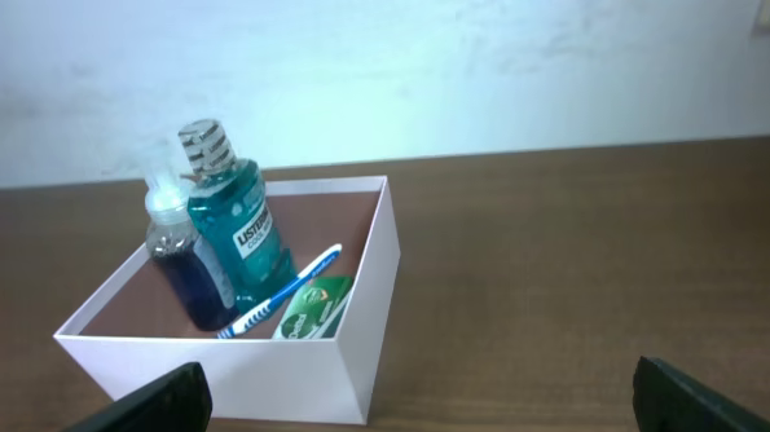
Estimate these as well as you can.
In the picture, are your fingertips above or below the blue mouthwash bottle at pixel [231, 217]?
Below.
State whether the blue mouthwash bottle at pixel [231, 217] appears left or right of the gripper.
left
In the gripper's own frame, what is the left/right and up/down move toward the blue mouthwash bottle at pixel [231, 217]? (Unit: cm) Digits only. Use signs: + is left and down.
[14.4, 5.7]
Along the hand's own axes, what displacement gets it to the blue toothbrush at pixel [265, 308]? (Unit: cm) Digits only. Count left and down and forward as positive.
[12.9, 14.4, 23.5]
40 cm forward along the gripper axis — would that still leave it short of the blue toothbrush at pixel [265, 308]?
No.
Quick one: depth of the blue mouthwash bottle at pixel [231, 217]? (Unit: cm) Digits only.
33.2
